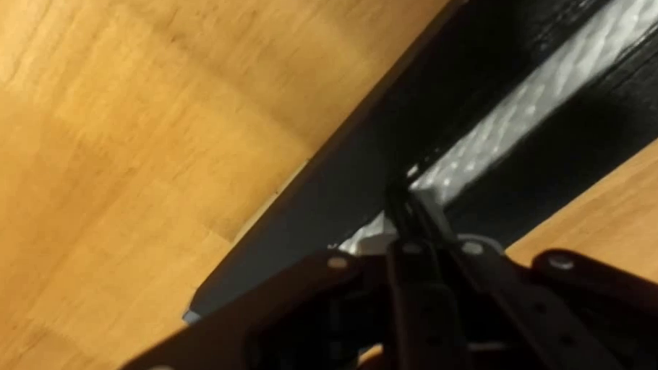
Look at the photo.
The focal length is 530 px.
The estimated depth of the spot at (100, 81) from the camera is 224 mm.
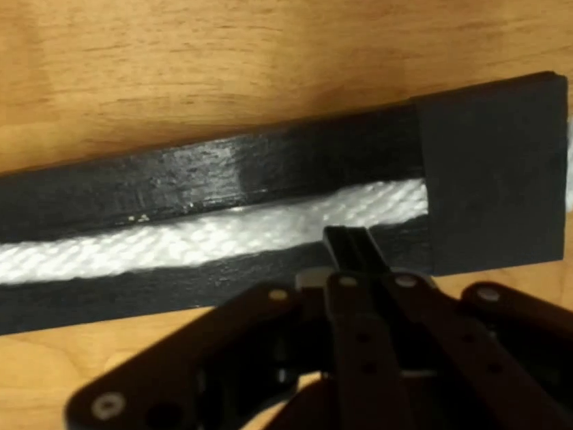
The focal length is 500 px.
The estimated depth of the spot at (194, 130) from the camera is 235 mm.
